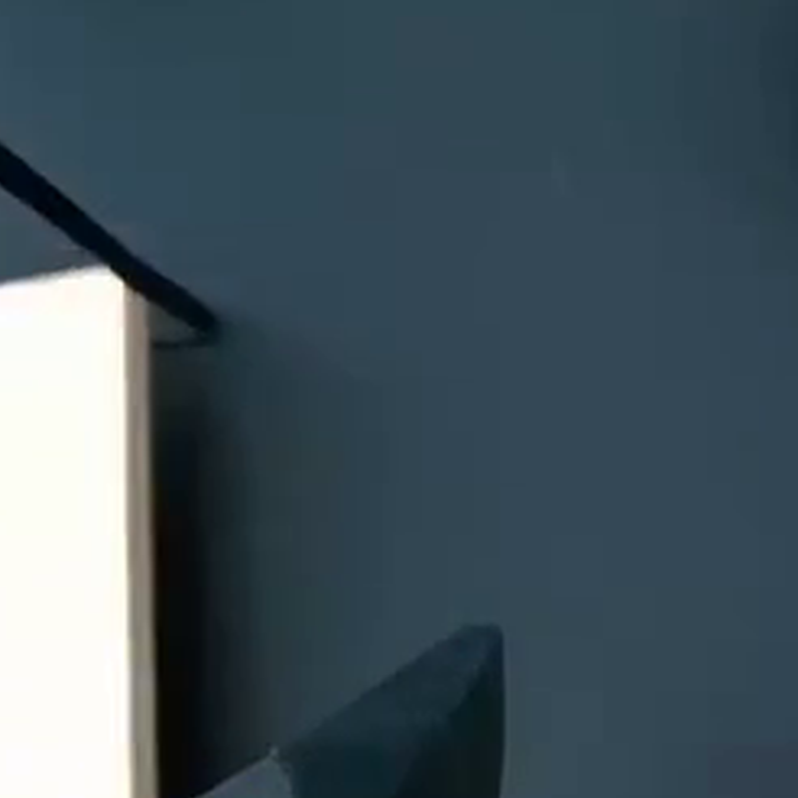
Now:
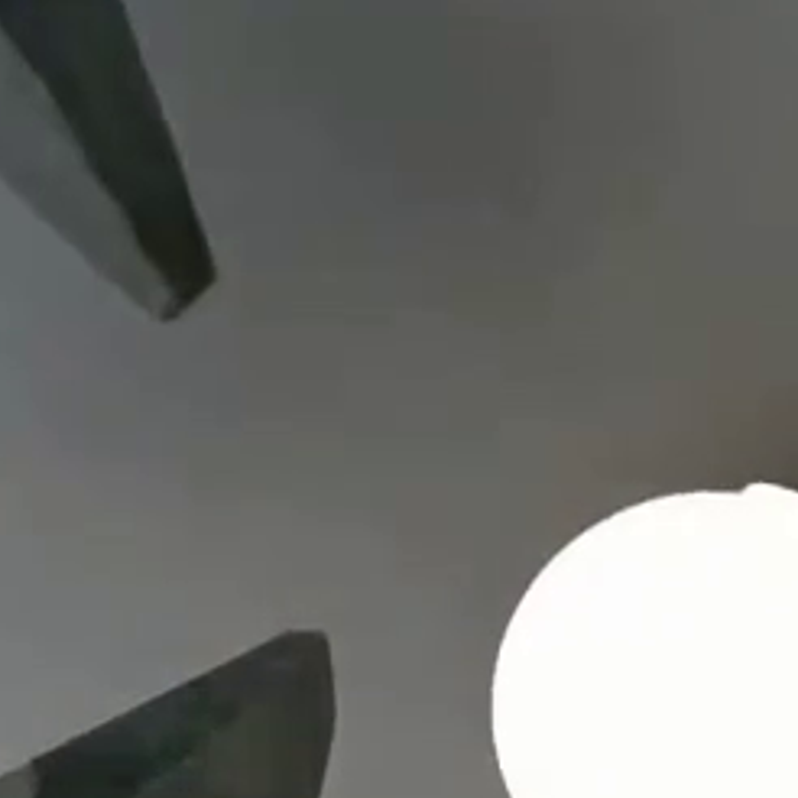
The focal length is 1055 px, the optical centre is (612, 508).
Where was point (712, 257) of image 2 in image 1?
out of view
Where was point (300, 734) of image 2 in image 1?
on the gripper
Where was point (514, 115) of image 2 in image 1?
out of view
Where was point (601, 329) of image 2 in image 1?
out of view
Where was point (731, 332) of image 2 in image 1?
out of view
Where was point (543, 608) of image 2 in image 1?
out of view
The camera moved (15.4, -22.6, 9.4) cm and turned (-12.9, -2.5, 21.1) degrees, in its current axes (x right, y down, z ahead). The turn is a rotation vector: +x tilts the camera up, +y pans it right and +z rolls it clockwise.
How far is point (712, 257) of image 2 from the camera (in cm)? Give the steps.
Same point in image 1: out of view, so can't triangulate
Estimated depth: about 16.5 cm
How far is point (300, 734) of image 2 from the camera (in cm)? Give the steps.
Same point in image 1: it moves with the camera, so can't triangulate
Estimated depth: about 9.1 cm
